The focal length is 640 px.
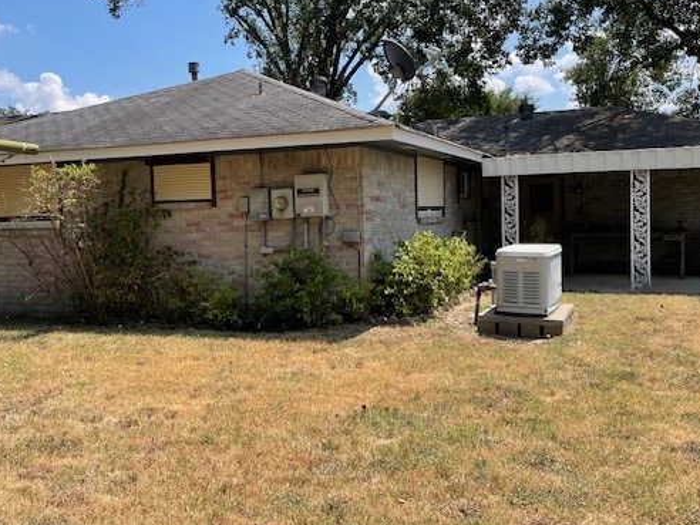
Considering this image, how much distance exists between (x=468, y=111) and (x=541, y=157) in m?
12.8

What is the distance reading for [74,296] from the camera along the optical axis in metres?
8.87

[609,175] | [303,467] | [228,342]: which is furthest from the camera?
[609,175]

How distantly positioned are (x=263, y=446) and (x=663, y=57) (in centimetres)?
2012

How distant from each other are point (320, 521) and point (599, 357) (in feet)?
12.7

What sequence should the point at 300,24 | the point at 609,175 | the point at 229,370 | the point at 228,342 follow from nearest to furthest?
the point at 229,370, the point at 228,342, the point at 609,175, the point at 300,24

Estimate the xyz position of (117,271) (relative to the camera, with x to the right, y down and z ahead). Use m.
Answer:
(-3.13, 0.11, 8.61)

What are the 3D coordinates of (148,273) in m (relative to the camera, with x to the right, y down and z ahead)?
(-2.76, 0.15, 8.79)

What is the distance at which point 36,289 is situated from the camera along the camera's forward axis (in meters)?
9.78

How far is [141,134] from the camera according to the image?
8.79 m

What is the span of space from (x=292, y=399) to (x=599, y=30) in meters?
18.9

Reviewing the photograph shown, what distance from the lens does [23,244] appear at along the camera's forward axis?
9.73 metres

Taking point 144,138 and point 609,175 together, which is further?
point 609,175

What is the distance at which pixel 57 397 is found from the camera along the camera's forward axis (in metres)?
5.12

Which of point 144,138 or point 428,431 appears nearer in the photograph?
point 428,431

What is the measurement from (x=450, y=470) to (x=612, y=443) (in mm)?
1076

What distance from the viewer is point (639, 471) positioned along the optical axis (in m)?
3.43

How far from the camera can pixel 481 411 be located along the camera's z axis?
14.8ft

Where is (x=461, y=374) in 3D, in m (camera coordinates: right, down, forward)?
(0.96, 0.96, 5.49)

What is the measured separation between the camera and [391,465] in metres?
3.60

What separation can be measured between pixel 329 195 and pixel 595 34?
49.9 feet

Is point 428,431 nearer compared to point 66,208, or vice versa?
point 428,431

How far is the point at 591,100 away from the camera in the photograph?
26.3 meters
